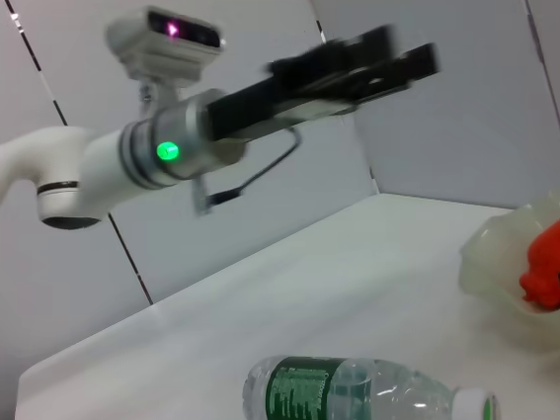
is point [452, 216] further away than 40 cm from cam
yes
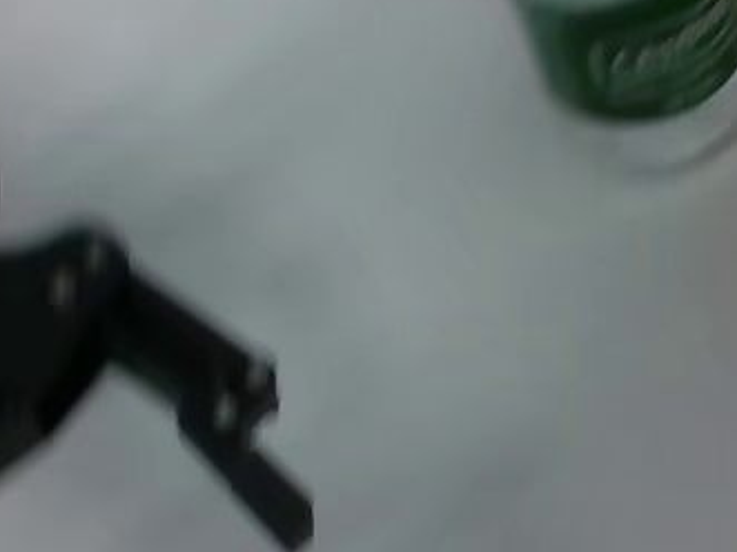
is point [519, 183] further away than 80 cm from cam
no
